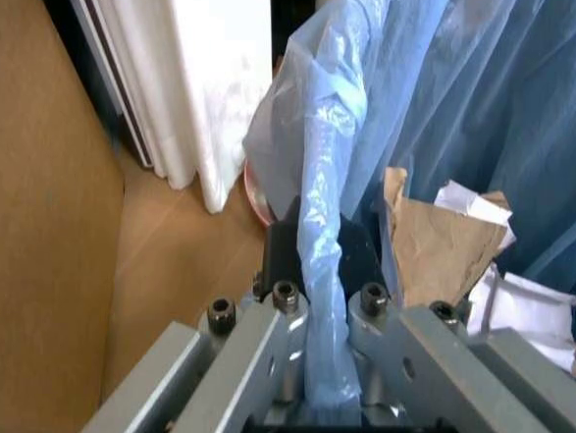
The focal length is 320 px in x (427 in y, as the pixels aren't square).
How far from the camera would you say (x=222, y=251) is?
523 millimetres

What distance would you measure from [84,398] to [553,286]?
49.7 cm

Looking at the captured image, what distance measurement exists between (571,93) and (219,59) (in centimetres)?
36.4

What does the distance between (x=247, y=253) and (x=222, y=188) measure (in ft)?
0.308

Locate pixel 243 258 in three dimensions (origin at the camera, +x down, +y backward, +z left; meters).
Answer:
(0.051, -0.517, 0.072)

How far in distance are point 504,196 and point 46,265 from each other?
0.433 meters

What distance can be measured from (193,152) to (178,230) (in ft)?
0.370

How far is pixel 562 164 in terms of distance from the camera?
18.2 cm

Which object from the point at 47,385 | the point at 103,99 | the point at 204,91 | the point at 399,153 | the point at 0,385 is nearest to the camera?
the point at 399,153

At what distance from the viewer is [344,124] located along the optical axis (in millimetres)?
108

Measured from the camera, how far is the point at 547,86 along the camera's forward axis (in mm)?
172

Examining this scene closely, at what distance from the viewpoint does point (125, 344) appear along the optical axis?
0.464 meters

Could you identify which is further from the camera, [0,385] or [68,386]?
[68,386]

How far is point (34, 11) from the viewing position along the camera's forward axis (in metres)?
0.349

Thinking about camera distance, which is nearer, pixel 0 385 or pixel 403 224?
pixel 403 224

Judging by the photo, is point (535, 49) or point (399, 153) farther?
point (399, 153)

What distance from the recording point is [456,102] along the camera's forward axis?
19.5cm

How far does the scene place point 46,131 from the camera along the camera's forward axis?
14.14 inches

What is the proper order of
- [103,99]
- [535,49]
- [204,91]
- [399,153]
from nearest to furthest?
[535,49] → [399,153] → [204,91] → [103,99]

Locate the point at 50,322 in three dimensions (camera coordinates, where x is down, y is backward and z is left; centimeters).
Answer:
(8.8, -34.7, 26.3)

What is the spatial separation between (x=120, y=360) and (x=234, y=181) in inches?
10.78

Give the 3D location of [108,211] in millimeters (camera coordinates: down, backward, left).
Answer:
(-6, -510, 291)

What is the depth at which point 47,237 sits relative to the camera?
1.152ft
